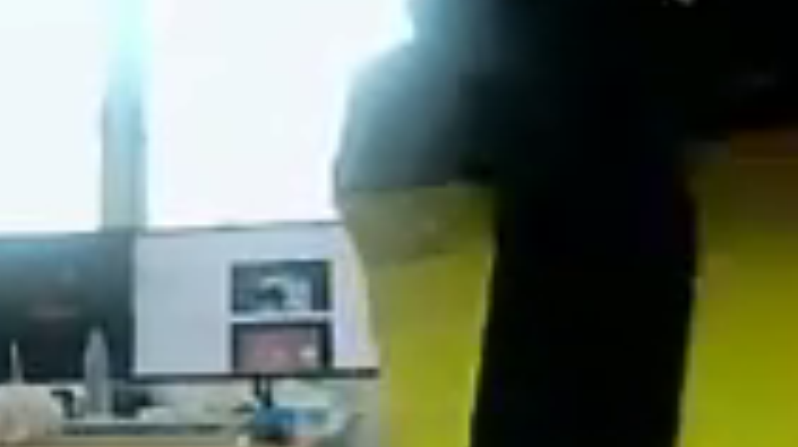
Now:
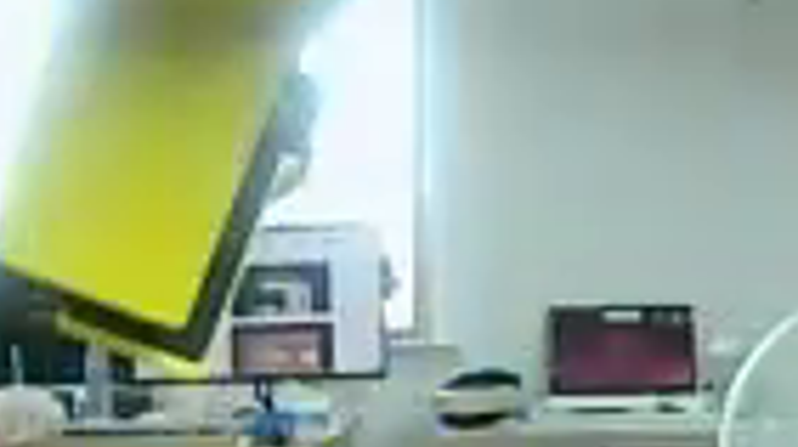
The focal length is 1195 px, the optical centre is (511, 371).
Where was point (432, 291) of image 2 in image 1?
hidden
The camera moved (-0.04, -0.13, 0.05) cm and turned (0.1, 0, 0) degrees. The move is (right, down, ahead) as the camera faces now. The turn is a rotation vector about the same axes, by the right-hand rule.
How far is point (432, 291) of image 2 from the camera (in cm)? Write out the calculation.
Match in image 1: hidden, so can't triangulate
Depth by eye ≈ 284.5 cm
